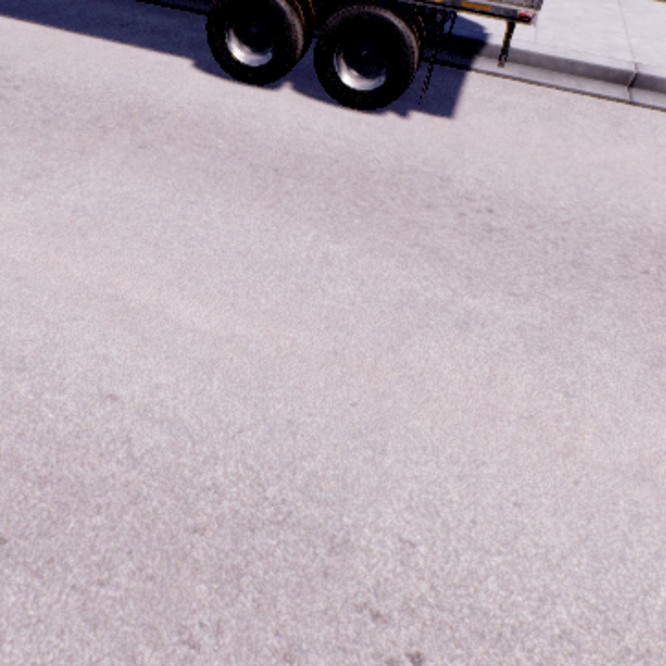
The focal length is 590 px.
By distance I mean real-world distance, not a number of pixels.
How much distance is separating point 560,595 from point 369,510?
0.95m

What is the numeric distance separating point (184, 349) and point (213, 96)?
3730 mm

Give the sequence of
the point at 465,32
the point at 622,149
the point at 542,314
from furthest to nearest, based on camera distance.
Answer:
the point at 465,32, the point at 622,149, the point at 542,314

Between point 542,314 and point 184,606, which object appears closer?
point 184,606

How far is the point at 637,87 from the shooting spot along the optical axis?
25.2 feet

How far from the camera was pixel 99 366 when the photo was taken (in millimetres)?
3478

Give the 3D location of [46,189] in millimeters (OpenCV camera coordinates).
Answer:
(-2407, -1204, 4597)

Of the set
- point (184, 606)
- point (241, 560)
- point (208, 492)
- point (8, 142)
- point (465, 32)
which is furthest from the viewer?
point (465, 32)

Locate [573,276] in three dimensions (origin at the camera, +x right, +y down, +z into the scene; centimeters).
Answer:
(185, -47, 483)

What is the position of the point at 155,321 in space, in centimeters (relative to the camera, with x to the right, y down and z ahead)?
(-119, -8, 379)

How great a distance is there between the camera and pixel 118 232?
4366 millimetres

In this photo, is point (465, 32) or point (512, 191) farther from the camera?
point (465, 32)

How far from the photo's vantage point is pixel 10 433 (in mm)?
3073

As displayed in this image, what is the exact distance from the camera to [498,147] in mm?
6208

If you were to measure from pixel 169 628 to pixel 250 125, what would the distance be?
4709mm

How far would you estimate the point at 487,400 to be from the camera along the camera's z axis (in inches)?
150

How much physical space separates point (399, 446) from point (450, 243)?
2085mm

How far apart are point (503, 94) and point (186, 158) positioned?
417 cm

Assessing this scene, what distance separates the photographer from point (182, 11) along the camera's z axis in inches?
312

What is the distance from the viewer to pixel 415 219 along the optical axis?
5.07 meters

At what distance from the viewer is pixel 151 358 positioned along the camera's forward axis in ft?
11.8

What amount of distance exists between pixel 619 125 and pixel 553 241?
285cm

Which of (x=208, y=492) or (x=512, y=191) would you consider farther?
(x=512, y=191)
